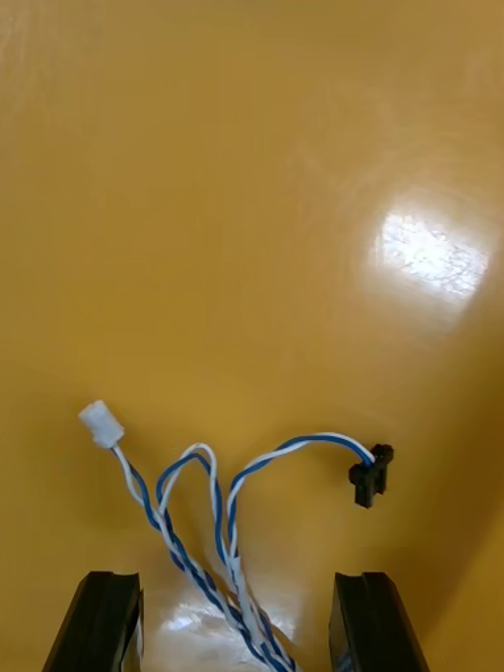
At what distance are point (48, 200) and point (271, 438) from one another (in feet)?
0.221

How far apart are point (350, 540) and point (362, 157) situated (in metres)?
0.087

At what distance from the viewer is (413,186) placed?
0.107m

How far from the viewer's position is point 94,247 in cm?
10.2

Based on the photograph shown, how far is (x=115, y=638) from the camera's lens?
83 millimetres

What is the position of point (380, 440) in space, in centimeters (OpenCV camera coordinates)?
(2.9, 2.4, 12.0)

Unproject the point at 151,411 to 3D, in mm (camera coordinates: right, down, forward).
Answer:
(-22, 16, 111)

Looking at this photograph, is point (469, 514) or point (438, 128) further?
point (469, 514)

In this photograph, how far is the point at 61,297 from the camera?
10.3cm

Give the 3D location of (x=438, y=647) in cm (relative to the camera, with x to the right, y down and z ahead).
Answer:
(4.9, 8.1, 13.6)

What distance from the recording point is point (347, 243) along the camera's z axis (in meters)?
0.108

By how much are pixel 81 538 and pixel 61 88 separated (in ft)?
0.306

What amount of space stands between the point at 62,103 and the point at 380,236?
6.7 cm

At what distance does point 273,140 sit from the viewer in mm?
102

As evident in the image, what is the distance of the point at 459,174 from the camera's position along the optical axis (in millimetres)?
108

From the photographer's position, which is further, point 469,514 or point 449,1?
point 469,514

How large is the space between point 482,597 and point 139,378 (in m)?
0.104

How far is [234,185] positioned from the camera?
0.337ft

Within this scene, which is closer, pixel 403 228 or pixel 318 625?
pixel 403 228

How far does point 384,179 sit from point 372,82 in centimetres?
1.9

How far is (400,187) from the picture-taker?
0.107 meters
